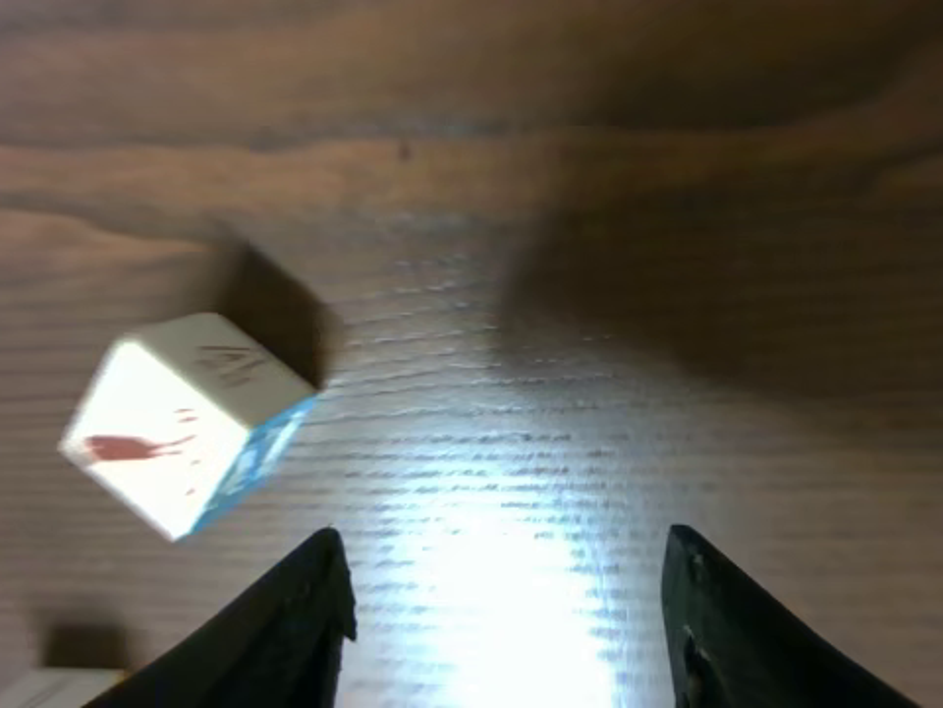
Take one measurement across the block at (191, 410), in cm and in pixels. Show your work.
True span ≈ 4.0 cm
Opposite edges: (121, 498), (248, 339)
Span in the image = sqrt((248 - 121)^2 + (498 - 339)^2) = 203 px
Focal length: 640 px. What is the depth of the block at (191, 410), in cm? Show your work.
Depth = focal length * true span / span in the image = 640 * 4.0 / 203 = 12.6 cm
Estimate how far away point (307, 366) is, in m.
0.14
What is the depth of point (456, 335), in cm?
13.6
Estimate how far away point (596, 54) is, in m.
0.12
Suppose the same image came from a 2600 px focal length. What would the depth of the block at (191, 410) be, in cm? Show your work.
Depth = focal length * true span / span in the image = 2600 * 4.0 / 203 = 51.2 cm
